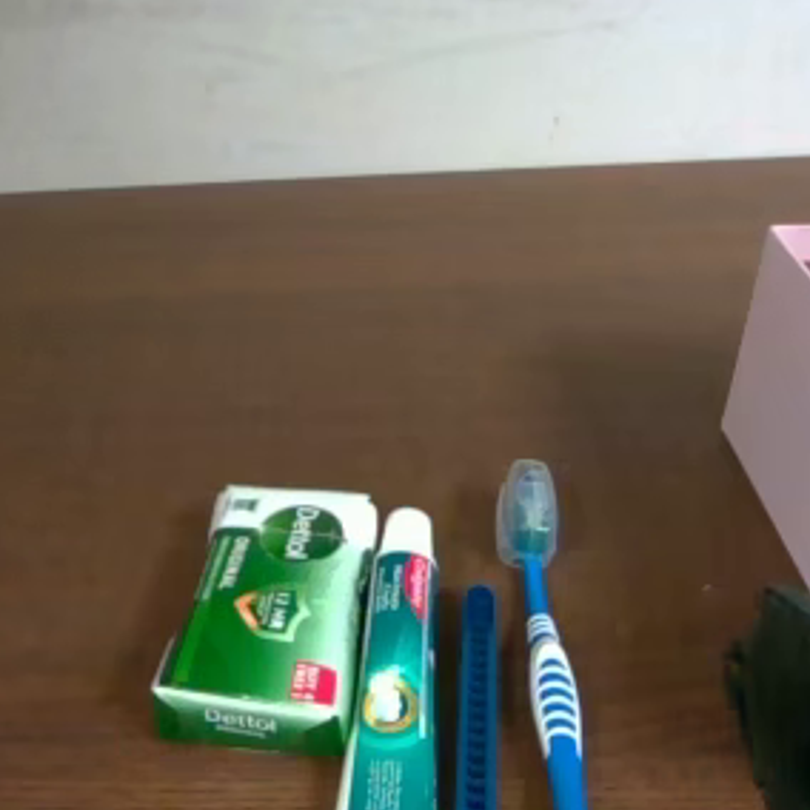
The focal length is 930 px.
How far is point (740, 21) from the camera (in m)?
0.57
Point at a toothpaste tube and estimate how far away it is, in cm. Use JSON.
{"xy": [389, 780], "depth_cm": 24.7}
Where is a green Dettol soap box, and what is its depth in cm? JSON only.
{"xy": [260, 657], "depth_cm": 26.7}
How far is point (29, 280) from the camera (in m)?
0.53
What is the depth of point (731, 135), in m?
0.61
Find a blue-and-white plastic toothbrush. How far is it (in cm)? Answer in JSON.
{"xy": [529, 497], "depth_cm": 32.5}
